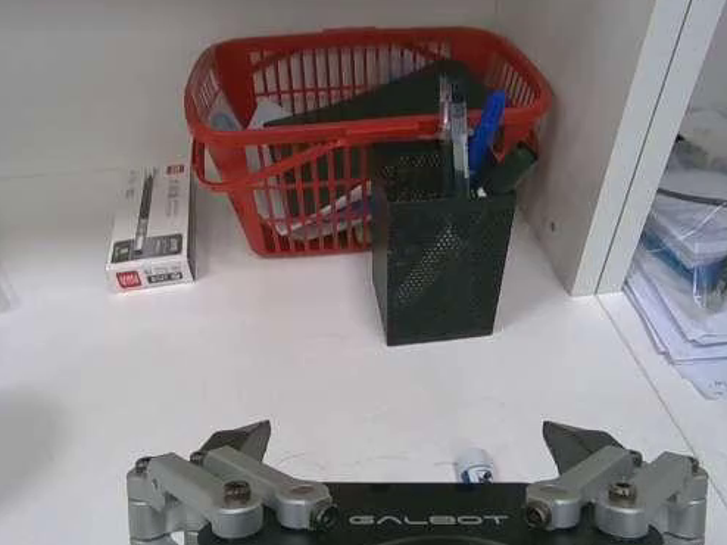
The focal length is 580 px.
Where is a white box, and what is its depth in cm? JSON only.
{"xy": [153, 230], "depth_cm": 43.4}
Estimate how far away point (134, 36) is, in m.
0.471
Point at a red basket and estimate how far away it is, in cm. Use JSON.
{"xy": [309, 71], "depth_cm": 50.0}
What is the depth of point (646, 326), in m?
0.387
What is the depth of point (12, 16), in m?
0.449
